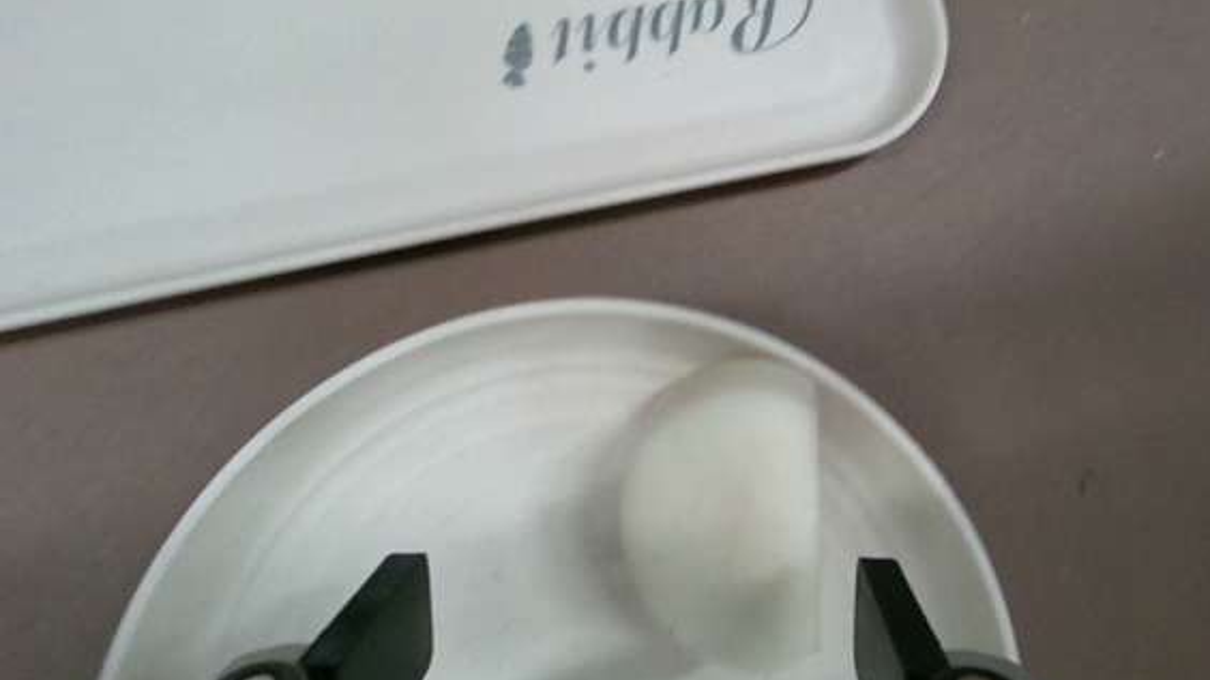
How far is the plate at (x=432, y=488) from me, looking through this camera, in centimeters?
Maybe 19.3 cm.
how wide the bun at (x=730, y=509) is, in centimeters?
Just about 4.7 cm.
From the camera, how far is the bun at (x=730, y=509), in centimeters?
Approximately 17.8 cm.
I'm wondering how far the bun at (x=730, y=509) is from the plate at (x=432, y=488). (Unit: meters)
My estimate is 0.071 m.
